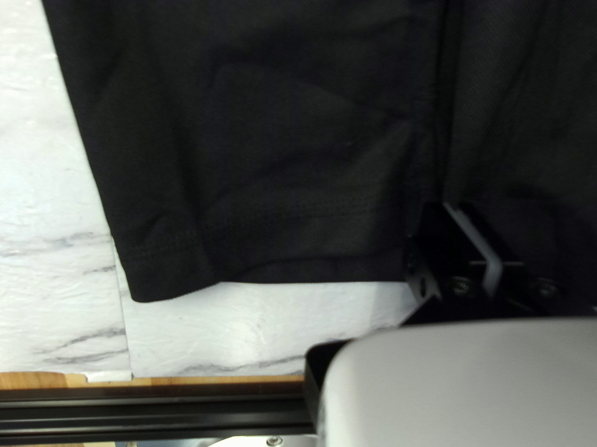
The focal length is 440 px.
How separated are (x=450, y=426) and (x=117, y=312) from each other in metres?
0.176

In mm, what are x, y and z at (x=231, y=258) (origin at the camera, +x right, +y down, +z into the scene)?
(-29, 15, 187)

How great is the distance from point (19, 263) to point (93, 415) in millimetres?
96

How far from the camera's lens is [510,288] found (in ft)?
0.403

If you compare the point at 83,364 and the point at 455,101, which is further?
the point at 83,364

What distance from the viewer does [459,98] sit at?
164 millimetres

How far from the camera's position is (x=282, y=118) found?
0.164m

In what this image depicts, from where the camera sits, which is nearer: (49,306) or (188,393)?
(49,306)

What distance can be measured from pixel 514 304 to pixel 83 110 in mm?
149

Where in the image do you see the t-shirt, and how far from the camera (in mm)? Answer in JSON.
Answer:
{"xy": [280, 166], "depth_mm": 172}

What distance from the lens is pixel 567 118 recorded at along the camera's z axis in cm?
18.1

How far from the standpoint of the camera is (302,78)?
0.523 feet

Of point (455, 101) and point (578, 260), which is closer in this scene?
point (455, 101)

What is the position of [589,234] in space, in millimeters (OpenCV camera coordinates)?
(126, 5, 199)

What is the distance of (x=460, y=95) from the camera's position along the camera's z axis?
163mm

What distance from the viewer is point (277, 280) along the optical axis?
199 mm

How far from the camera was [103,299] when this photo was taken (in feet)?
0.651
